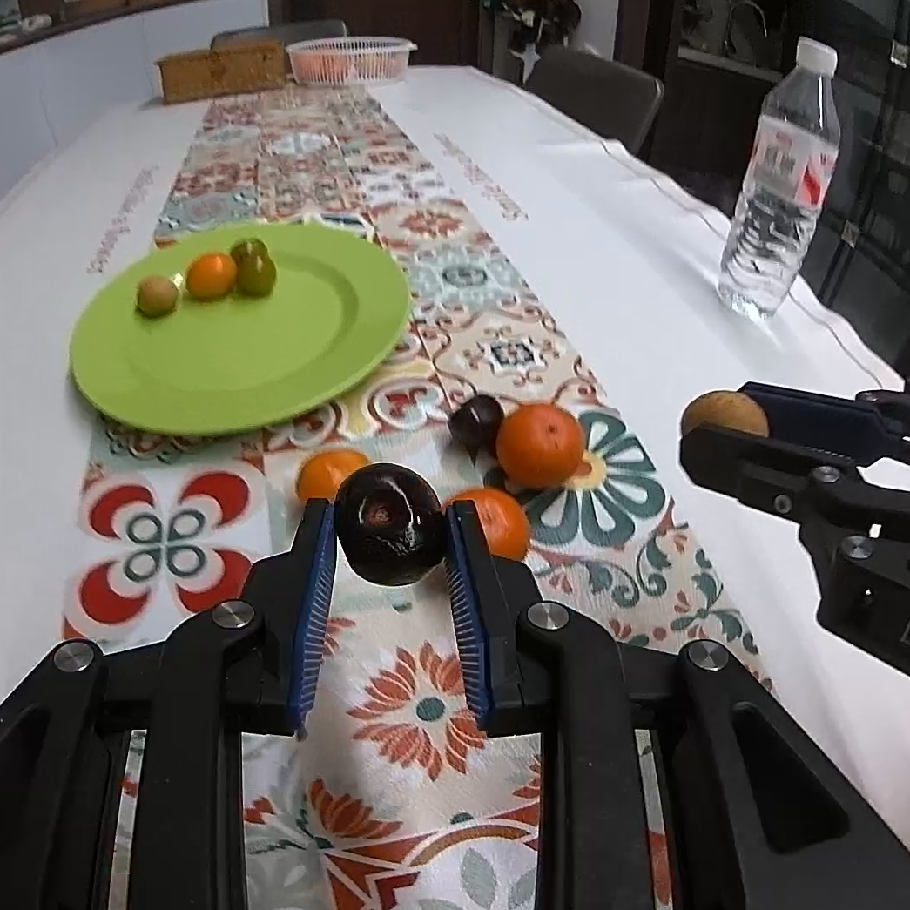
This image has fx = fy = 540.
Looking at the gripper camera image, is the dark fruit at (387, 516) narrower than 0.5 inches?
no

Would carrying the green plate at (238, 363) to the wicker box at (189, 76) move it farther from the camera or closer to the camera?
farther

Tell me whether the wicker box at (189, 76) needs to go down or up in the image to reach the patterned runner at (393, 811).
down

To reach where the wicker box at (189, 76) sits, must the patterned runner at (393, 811) move closer to the camera or farther from the camera?
farther

When the wicker box at (189, 76) is moved to the patterned runner at (393, 811), does it go right or left in the photo?
right

Depth from the camera, the wicker box at (189, 76) as reference: is the dark fruit at (387, 516) closer or farther?
closer

To reach the wicker box at (189, 76), which vertical direction in the picture must the green plate at (238, 363) travel?
up

Which way, up or down in the image, would the dark fruit at (387, 516) have to slide to end up at the patterned runner at (393, 811)?
down

